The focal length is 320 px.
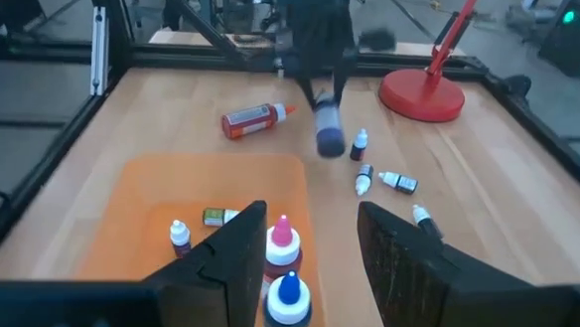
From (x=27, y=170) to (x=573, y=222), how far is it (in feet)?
2.249

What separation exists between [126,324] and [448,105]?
596mm

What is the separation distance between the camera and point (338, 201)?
400mm

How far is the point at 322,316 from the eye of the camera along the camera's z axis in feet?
0.962

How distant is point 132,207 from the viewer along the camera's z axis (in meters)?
0.342

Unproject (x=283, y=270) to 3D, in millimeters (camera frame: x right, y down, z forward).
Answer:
(-5, 79, 238)

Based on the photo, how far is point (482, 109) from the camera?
59.0cm

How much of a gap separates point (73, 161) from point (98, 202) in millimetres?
92

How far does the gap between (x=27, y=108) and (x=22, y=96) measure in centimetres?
17.2

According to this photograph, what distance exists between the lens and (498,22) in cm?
355.3

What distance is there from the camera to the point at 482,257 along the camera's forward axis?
0.352 meters

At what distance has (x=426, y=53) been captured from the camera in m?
0.743

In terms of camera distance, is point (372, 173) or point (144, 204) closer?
point (144, 204)

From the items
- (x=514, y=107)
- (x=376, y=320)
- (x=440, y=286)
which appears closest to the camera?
(x=440, y=286)

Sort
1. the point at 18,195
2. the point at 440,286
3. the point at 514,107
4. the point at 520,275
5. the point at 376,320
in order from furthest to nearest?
1. the point at 514,107
2. the point at 18,195
3. the point at 520,275
4. the point at 376,320
5. the point at 440,286

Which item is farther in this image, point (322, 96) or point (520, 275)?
point (322, 96)

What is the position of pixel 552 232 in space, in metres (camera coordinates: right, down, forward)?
(0.315, 0.082, 0.386)

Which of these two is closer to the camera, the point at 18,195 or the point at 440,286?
the point at 440,286

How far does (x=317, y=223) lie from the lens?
0.373 m

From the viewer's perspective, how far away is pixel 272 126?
1.662ft

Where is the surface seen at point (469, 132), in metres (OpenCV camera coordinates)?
(0.295, -0.051, 0.532)

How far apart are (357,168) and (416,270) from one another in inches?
15.04

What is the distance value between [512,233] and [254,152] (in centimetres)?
33.8
